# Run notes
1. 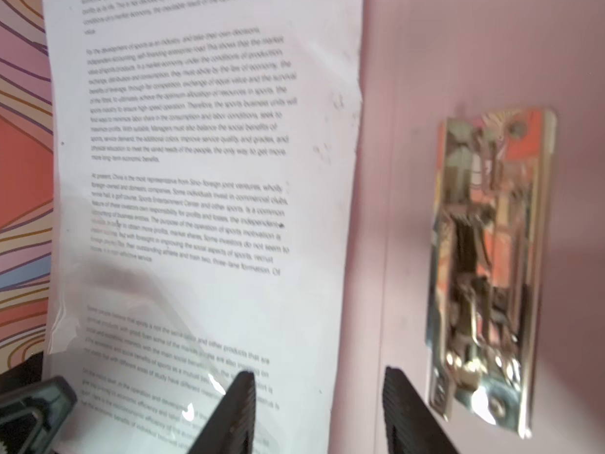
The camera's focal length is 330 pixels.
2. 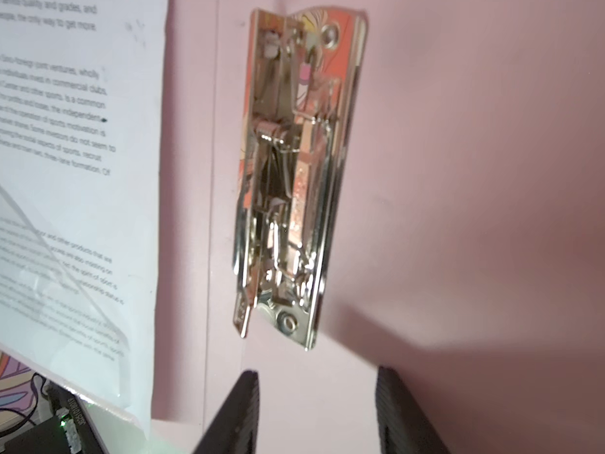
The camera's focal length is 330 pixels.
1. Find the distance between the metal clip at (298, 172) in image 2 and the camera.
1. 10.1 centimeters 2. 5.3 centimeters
1
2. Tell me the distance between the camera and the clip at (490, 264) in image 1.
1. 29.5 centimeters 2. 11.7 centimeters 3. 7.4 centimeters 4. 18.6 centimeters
2
